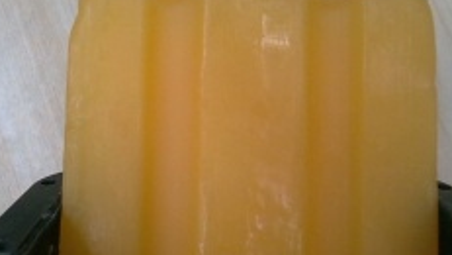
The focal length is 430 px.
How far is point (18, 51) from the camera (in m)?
0.151
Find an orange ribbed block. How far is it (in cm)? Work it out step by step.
Position in the image: (241, 193)
Edges: (63, 189), (435, 189)
Size in pixels = 435 - 63 = 372 px
Real size ~ 6.6 cm
Depth = focal length * real size / size in pixels = 430 * 6.6 / 372 = 7.6 cm
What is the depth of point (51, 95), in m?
0.149
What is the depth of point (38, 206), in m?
0.077
